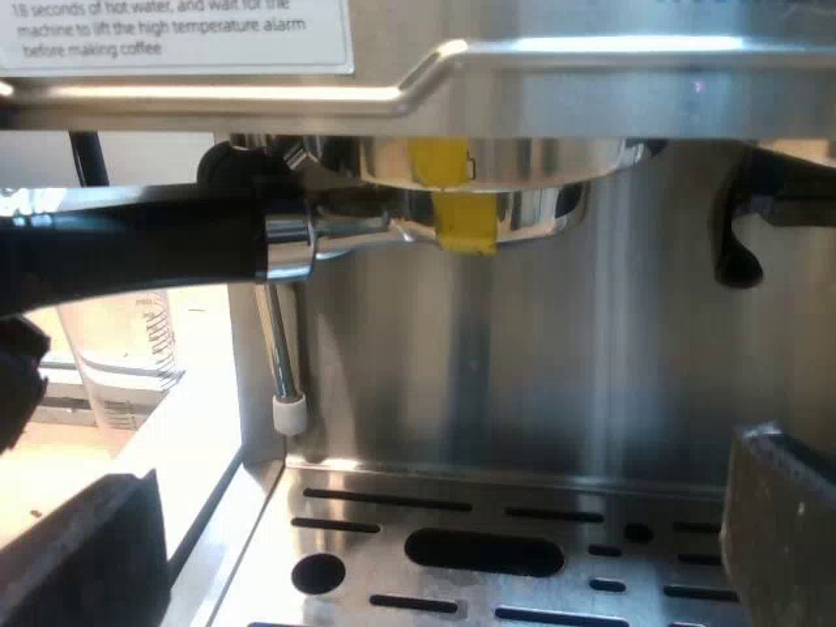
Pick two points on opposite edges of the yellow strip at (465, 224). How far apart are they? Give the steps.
Actual size ≈ 1.7 cm
Opposite edges: (436, 224), (498, 224)
Apparent size = 498 − 436 = 62 px
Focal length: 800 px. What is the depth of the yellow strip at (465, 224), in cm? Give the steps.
Distance = focal length × actual size ÷ apparent size = 800 × 1.7 ÷ 62 = 21.9 cm
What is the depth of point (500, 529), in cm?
29.6
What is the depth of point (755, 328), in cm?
27.9
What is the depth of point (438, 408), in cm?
31.1
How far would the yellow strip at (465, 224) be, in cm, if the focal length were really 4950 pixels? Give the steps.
Distance = focal length × actual size ÷ apparent size = 4950 × 1.7 ÷ 62 = 135.7 cm
